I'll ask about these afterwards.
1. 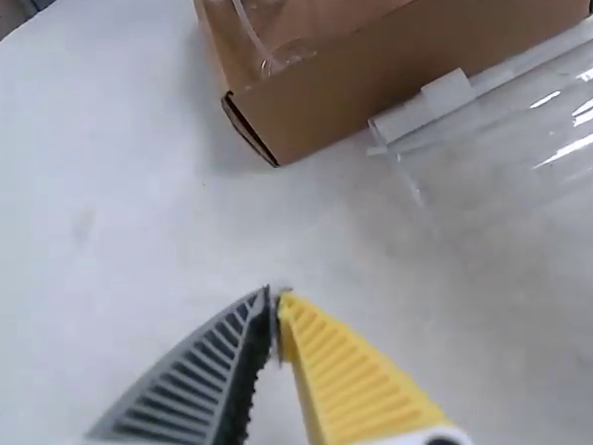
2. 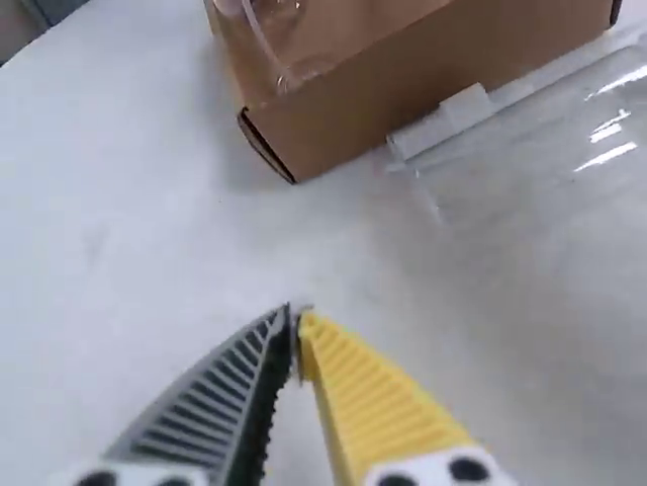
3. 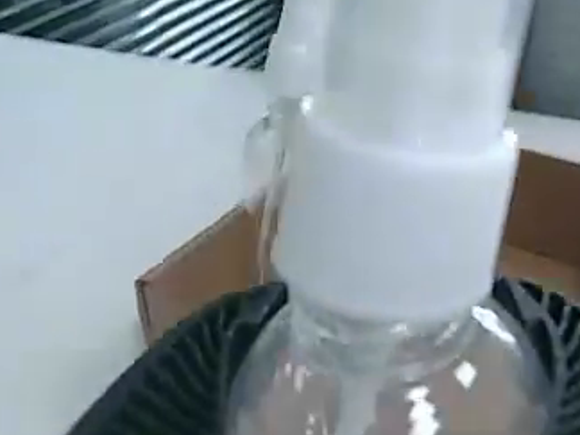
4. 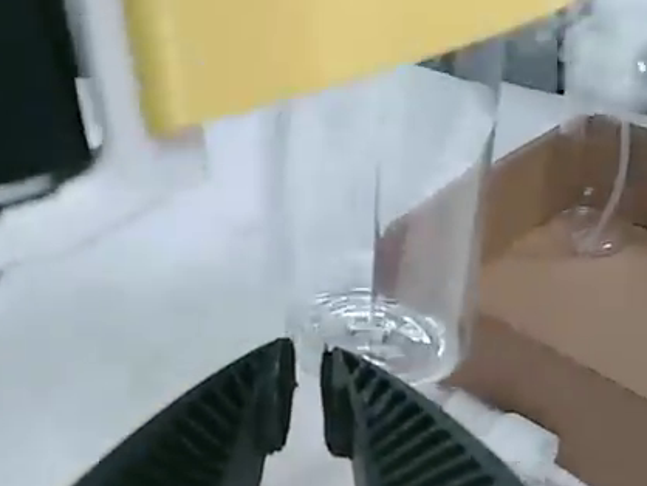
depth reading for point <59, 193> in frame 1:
0.334 m
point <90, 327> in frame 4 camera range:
0.335 m
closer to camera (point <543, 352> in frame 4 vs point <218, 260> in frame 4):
point <543, 352> in frame 4
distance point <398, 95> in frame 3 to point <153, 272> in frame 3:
0.235 m
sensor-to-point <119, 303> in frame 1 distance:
0.265 m
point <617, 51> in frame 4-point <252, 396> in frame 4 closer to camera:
point <252, 396> in frame 4
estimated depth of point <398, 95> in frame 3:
0.084 m
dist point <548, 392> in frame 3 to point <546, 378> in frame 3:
0.003 m
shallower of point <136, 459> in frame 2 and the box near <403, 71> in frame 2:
point <136, 459> in frame 2
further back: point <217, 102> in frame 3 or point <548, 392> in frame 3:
point <217, 102> in frame 3
